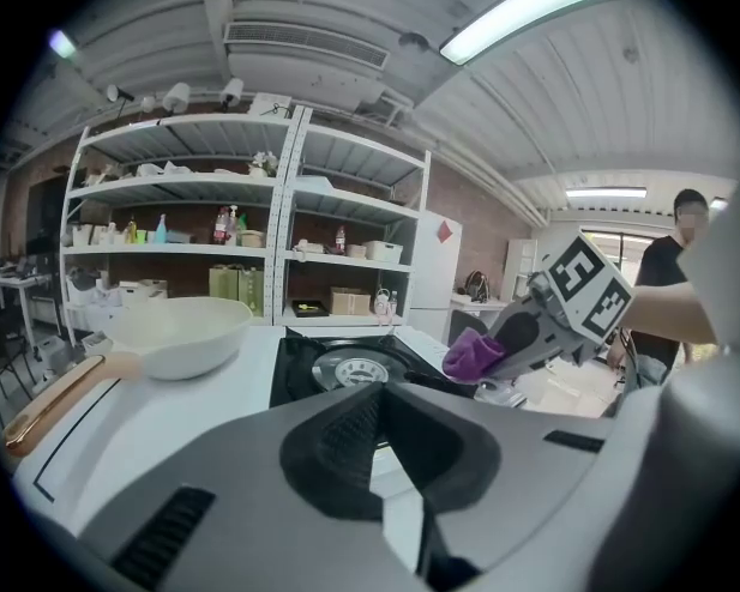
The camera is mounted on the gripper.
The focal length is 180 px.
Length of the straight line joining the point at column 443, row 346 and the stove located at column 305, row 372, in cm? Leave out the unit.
25.0
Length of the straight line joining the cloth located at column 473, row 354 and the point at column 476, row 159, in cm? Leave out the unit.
260.0
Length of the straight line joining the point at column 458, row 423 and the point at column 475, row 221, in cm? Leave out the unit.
309.8
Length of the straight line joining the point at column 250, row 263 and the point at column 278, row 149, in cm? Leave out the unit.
98.4
